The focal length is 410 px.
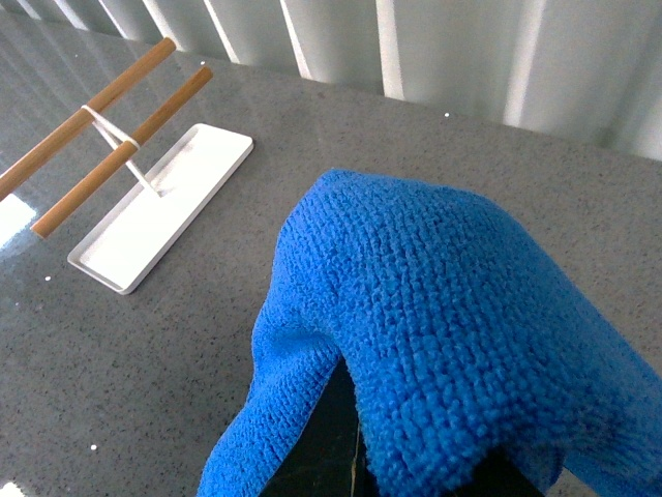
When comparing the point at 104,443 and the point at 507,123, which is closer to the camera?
the point at 104,443

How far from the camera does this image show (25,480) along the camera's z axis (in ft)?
1.158

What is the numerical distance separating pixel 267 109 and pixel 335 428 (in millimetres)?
578

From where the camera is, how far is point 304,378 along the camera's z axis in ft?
0.316

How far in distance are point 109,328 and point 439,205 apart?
43.5 cm

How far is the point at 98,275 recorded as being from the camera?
18.34 inches

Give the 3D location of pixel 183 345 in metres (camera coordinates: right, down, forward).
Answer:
(-0.142, 0.088, 0.396)

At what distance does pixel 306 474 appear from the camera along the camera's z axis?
57mm

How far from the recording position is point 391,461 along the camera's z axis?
0.059 m

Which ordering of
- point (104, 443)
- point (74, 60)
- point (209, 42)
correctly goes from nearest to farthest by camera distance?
1. point (104, 443)
2. point (209, 42)
3. point (74, 60)

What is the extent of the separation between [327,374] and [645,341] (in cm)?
33.5

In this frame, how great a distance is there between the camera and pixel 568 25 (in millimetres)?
365

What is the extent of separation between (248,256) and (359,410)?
38.8 cm

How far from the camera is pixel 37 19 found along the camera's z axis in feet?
3.134

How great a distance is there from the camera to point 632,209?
38.3 cm

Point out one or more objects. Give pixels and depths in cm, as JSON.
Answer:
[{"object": "towel", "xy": [445, 310], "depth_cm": 6.4}]

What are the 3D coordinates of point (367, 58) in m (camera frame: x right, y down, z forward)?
(0.048, -0.256, 0.539)

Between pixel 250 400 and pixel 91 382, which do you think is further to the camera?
pixel 91 382
